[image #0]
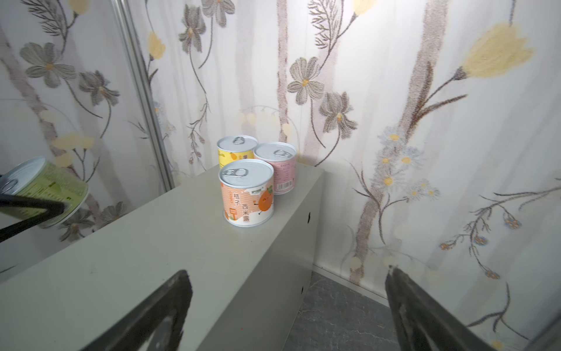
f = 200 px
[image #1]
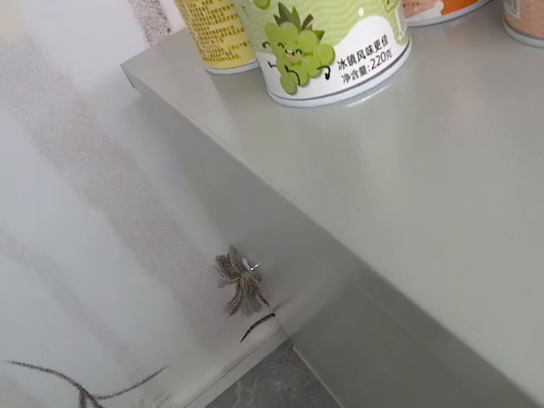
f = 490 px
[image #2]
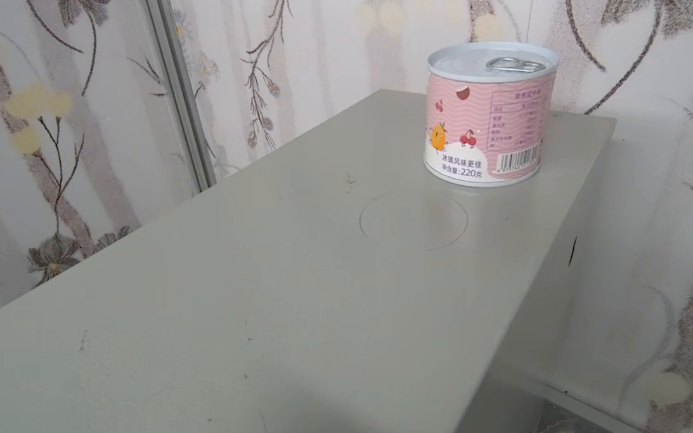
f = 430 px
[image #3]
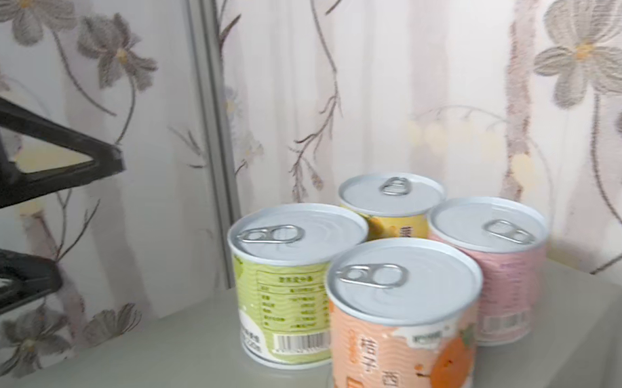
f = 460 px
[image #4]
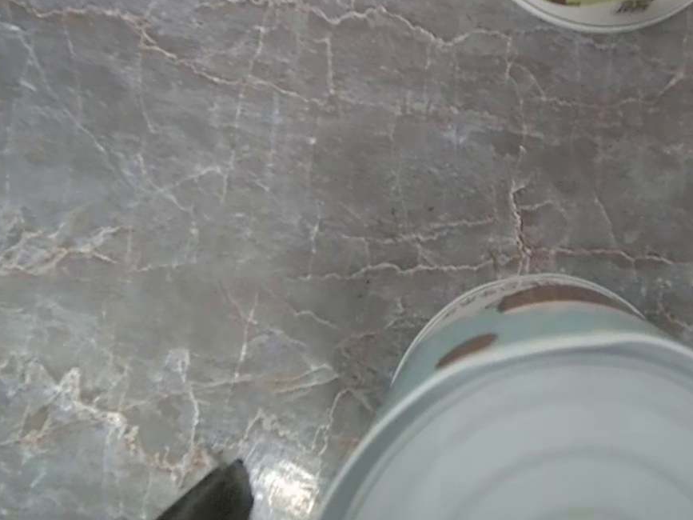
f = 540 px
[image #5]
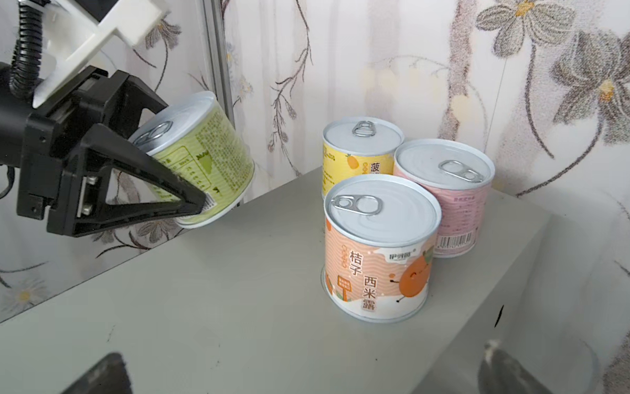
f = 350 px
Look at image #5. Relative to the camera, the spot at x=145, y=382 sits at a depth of 20.7 cm.
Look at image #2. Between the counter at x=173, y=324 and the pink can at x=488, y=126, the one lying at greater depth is the pink can.
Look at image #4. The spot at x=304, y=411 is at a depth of 14.0 cm.
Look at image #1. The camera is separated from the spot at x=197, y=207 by 55.2 cm.
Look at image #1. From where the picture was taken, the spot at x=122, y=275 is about 54.0 cm away.
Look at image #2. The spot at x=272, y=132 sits 72.6 cm from the camera.
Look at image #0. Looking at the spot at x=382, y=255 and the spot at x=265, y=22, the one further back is the spot at x=382, y=255.
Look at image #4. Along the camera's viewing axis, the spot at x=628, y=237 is 11.6 cm out.
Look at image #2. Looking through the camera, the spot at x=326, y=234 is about 24.1 cm away.
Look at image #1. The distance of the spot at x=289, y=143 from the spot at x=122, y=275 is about 37.9 cm.
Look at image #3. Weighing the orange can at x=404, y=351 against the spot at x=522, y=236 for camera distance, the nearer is the orange can at x=404, y=351.
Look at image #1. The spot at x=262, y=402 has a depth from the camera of 54.8 cm.
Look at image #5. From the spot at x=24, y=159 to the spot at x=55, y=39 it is 6.7 cm.
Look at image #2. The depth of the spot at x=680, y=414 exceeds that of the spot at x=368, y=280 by 27.9 cm.
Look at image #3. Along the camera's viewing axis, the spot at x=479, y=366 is 23.9 cm out.
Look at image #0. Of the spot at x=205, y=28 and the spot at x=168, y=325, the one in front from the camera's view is the spot at x=168, y=325.
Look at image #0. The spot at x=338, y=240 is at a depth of 58.9 cm.
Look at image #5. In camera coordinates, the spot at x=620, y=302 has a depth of 41.1 cm.
